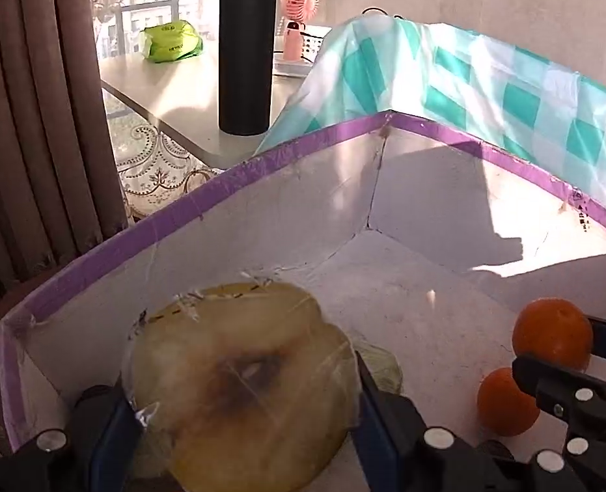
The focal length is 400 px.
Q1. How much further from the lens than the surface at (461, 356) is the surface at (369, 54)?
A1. I'd say 2.1 inches.

